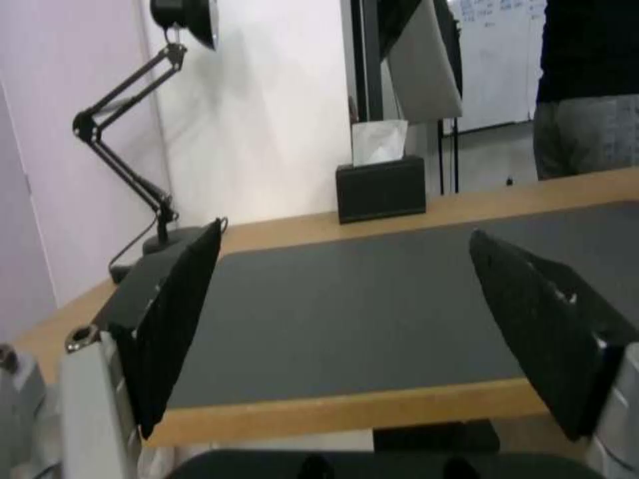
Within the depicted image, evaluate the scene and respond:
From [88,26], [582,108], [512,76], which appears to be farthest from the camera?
[512,76]

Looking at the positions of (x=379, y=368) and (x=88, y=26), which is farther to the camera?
(x=88, y=26)

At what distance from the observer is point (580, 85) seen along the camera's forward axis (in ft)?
3.29

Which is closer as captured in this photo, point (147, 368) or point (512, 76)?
point (147, 368)

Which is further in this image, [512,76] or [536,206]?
[512,76]

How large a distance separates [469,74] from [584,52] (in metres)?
1.71

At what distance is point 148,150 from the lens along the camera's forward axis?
35.01 inches

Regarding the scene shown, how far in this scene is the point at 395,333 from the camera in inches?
13.54

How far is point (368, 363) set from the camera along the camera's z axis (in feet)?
1.02

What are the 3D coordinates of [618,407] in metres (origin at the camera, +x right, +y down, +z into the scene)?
(0.065, 0.027, 0.070)

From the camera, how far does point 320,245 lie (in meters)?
0.64

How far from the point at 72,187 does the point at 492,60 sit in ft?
9.15

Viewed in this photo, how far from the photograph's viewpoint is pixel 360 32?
1.02 m

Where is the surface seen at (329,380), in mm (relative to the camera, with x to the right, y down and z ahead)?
(9, 97, 302)

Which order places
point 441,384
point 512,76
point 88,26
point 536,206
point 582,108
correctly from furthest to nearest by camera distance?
point 512,76, point 582,108, point 88,26, point 536,206, point 441,384

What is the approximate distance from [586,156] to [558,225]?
2.179 ft

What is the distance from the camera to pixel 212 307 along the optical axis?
1.529ft

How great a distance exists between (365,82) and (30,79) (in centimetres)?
94.9

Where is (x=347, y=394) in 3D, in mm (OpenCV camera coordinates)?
(25, 100, 283)

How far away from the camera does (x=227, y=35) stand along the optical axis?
84.8cm

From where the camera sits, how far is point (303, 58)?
844mm

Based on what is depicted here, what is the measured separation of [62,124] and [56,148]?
56mm

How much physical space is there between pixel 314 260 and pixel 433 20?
1466mm
